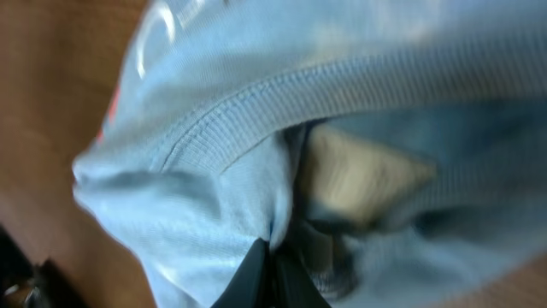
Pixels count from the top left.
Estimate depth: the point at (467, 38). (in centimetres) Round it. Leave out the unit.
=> 9
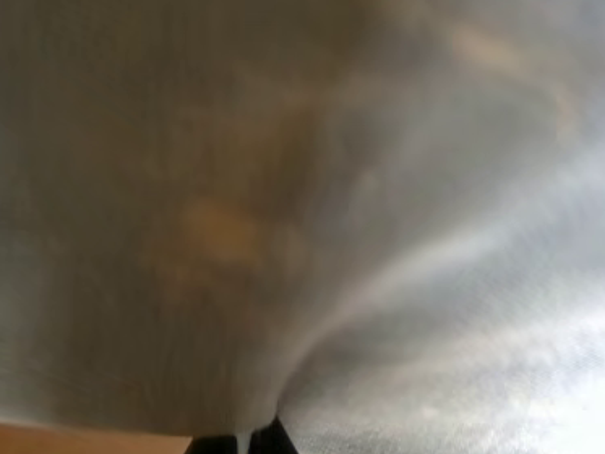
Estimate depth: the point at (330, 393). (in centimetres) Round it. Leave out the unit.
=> 10
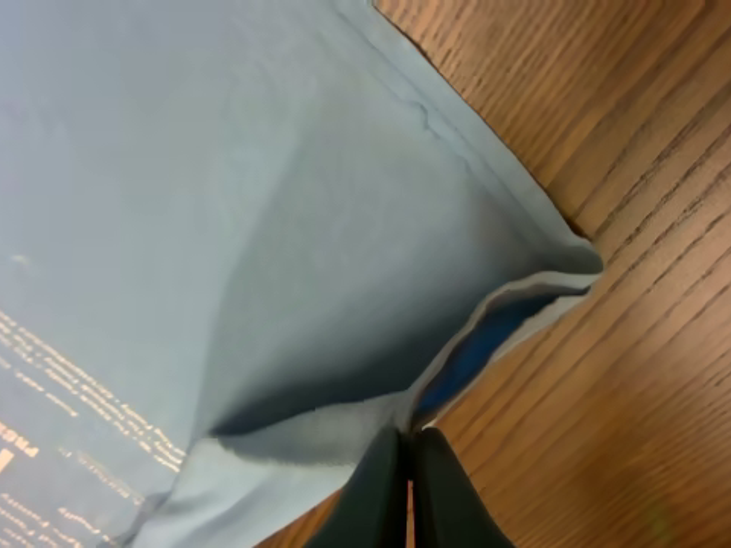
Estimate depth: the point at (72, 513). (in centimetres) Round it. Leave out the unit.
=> 36
